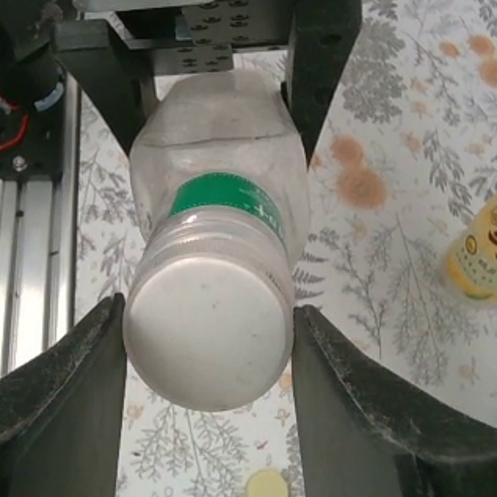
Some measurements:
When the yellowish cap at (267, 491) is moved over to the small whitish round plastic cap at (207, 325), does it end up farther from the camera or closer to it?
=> closer
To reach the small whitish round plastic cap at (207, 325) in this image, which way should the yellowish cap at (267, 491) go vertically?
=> up
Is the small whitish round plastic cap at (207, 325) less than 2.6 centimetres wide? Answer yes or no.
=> no
